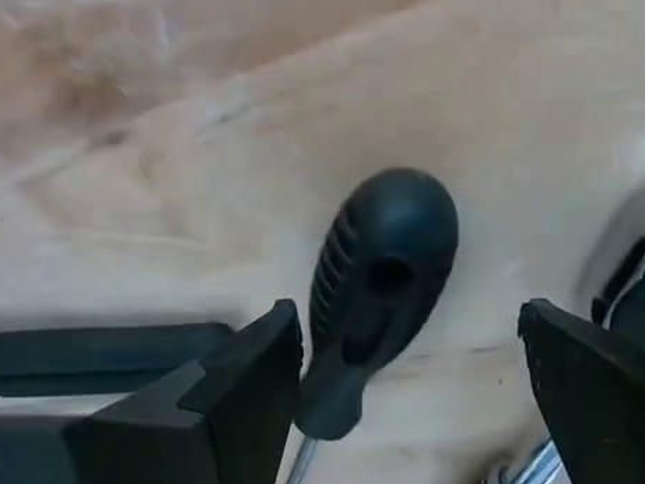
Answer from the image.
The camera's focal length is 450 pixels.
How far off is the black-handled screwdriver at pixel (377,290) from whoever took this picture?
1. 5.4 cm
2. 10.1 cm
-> 2
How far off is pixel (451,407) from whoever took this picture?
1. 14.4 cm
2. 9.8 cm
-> 1
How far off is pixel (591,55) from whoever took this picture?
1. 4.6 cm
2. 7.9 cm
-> 2
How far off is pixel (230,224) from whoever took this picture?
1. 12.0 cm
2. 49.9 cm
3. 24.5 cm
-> 1
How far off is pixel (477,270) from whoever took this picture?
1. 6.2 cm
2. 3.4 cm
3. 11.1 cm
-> 3
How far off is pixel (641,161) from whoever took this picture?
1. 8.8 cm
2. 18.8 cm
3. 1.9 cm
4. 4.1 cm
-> 1
